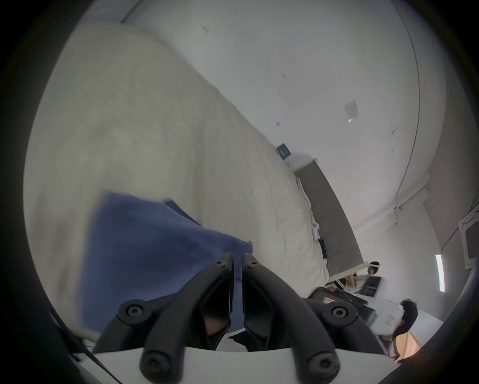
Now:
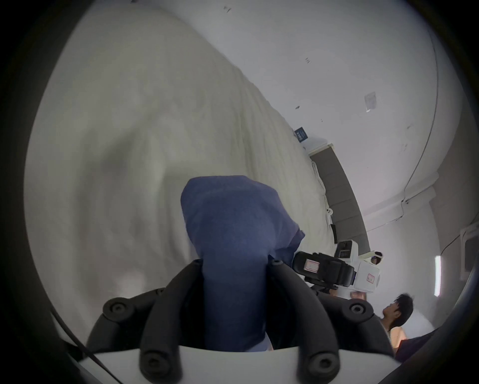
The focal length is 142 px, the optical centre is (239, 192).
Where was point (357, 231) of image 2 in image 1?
[347, 243]
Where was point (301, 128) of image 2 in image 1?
[283, 145]
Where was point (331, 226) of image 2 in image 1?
[319, 240]
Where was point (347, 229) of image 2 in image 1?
[336, 242]
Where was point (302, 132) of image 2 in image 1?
[284, 149]
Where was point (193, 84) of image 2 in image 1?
[152, 104]
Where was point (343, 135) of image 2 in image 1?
[327, 149]
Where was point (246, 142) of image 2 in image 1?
[200, 154]
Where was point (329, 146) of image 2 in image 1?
[313, 160]
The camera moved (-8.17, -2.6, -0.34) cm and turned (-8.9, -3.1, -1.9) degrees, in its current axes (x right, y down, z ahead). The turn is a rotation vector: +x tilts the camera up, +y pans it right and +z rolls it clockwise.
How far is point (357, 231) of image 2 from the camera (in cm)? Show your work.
Match in image 1: (347, 243)
Lens distortion: too large to triangulate
Depth by eye ≈ 86.3 cm
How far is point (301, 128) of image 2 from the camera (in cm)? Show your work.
Match in image 1: (283, 145)
Lens distortion: too large to triangulate
Depth by eye ≈ 124.5 cm
